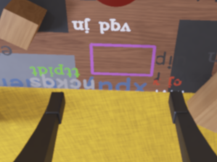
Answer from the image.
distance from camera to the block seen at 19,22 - 0.294m
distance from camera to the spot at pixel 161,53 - 0.356m
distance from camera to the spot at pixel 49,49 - 0.363m
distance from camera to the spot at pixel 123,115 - 0.438m
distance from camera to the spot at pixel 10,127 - 0.473m
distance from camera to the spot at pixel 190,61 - 0.361m
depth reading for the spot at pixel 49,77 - 0.395m
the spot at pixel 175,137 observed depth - 0.465m
